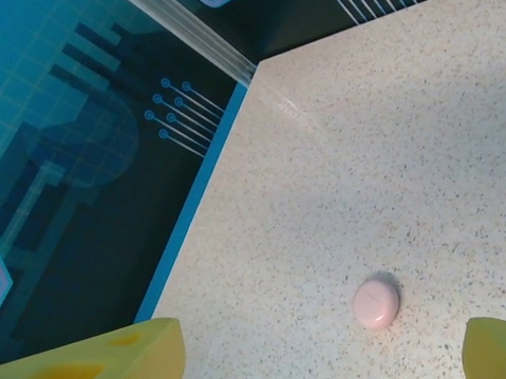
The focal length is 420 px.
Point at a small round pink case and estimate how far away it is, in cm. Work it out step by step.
Pixel: (377, 304)
Endpoints: (369, 329), (381, 280)
Apparent size = sqrt((381 - 369)^2 + (329 - 280)^2) = 50 px
Actual size: about 4.7 cm
Depth = focal length * actual size / apparent size = 420 * 4.7 / 50 = 39.5 cm
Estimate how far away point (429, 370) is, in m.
0.354
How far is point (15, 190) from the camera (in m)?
0.637
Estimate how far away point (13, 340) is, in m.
0.632
